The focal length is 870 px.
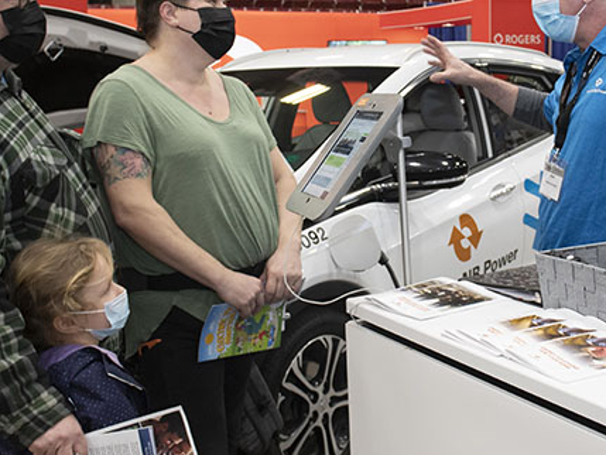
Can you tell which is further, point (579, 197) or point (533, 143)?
point (533, 143)

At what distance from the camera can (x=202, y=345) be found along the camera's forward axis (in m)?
2.05

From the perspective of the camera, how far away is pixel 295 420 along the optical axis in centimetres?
288

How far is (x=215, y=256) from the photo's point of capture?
6.74ft

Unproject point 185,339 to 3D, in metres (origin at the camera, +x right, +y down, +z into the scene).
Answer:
(-0.27, 0.26, 2.05)

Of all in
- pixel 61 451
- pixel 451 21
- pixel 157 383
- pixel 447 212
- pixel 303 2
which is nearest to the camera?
pixel 61 451

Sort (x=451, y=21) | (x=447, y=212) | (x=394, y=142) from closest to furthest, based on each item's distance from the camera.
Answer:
1. (x=394, y=142)
2. (x=447, y=212)
3. (x=451, y=21)

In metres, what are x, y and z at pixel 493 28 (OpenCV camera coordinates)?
(1.44, -1.50, 6.51)

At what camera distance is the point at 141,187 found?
1.95 m

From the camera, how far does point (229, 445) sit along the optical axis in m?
2.26

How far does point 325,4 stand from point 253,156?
989 centimetres

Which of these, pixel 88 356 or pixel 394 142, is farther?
pixel 394 142

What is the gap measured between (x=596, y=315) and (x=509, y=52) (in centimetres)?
220

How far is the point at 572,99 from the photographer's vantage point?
233cm

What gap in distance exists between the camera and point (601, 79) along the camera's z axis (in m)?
2.18

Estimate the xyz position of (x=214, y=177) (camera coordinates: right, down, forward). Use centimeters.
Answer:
(-21, -12, 201)

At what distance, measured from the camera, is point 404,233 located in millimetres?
2646

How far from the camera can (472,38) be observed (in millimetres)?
6706

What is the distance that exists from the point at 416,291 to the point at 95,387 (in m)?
0.71

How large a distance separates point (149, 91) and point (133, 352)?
0.61 meters

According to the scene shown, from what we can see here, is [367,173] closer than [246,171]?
No

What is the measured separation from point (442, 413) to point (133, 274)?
0.83m

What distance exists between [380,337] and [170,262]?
51 cm
